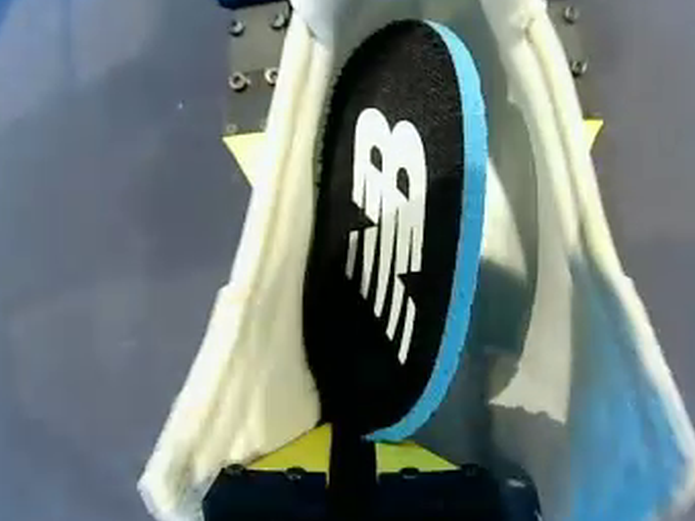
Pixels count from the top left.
From where the camera stands, is point 123,313 or point 581,148 closer? point 581,148
Distance of the tabletop at 82,174 from the lens? Use inches. No need to be exact. 8 inches
How far does the camera sit from point 685,211? Use inches. No need to be exact. 6 inches
Range to point 409,466? Use inches. No need to be exact. 3 inches
What's the 3D distance point 685,211 to point 409,466? Use inches. No need to be exact. 7 inches
